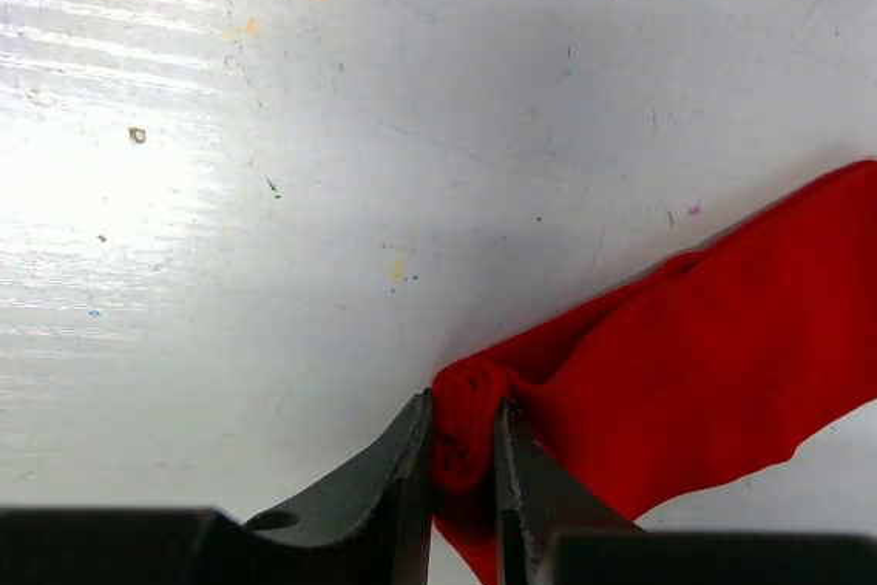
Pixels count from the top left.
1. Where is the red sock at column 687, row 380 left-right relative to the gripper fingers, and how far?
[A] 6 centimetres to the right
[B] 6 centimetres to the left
A
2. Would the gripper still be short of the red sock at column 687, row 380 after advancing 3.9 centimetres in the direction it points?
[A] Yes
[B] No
B
